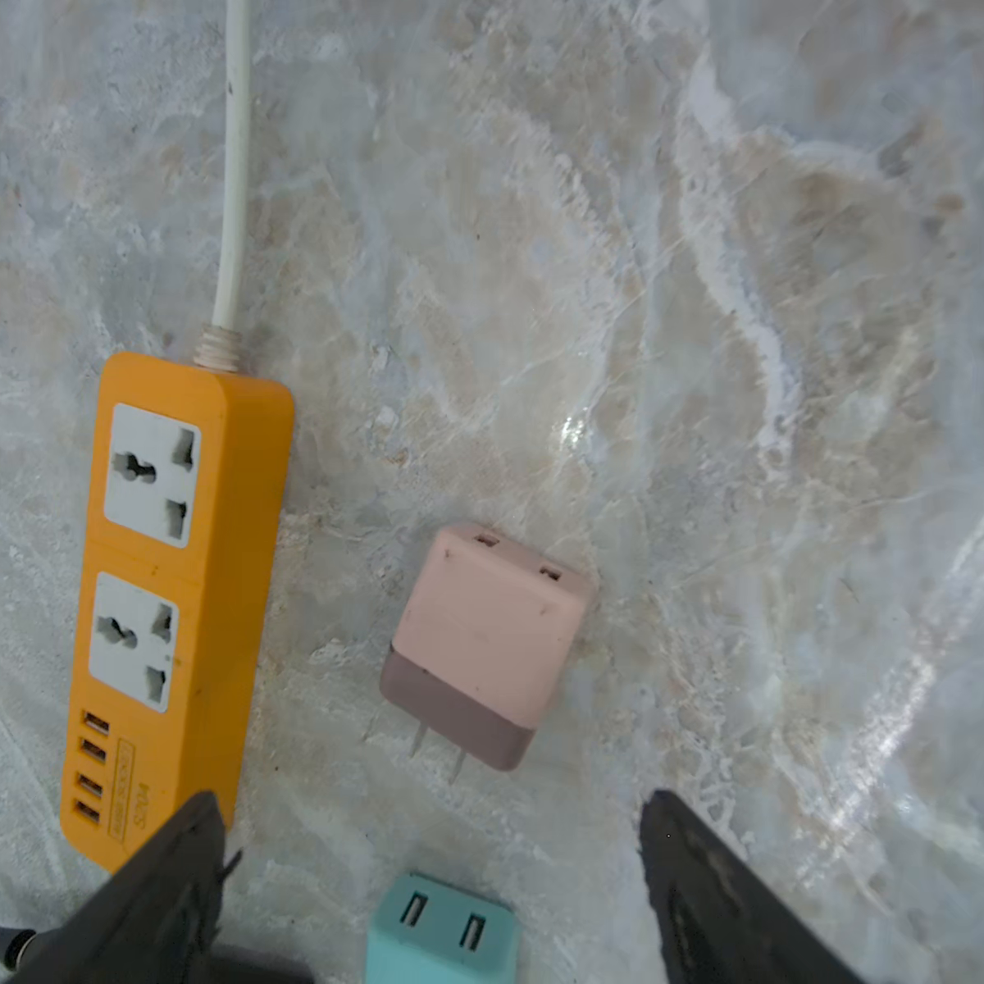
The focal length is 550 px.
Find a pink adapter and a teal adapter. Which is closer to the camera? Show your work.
Pink adapter: at (482, 649), depth ~ 13.2 cm
Teal adapter: at (439, 936), depth ~ 15.2 cm
Comparison: 13.2 < 15.2
Closer: pink adapter
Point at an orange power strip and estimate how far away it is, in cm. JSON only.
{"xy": [179, 596], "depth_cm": 16.1}
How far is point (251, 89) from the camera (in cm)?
15.9
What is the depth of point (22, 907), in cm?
25.5
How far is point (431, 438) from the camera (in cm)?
16.1
